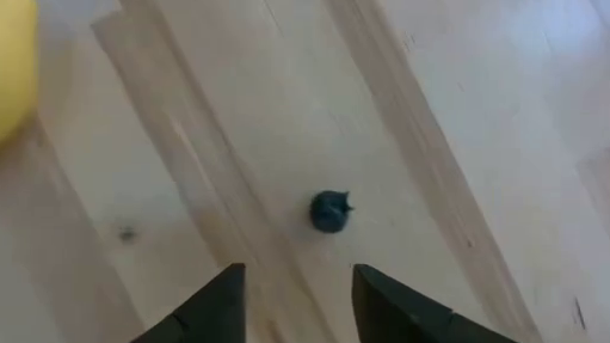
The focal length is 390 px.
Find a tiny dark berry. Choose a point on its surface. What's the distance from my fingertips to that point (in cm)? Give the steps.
Where the fingertips would meet: at (311, 282), depth ≈ 10.9 cm
Tiny dark berry: at (331, 209), depth ≈ 14.7 cm
Forward = object depth - fingertip depth = 14.7 - 10.9 = 3.8 cm
Right of the fingertips ≈ 1.1 cm
Down from the fingertips ≈ -2.1 cm
Straight-line distance = sqrt(forward^2 + right^2 + down^2) = sqrt(3.8^2 + 1.1^2 + (-2.1)^2) = 4.5 cm
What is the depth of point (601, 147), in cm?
15.8
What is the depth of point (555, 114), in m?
0.157
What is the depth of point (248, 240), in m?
0.145
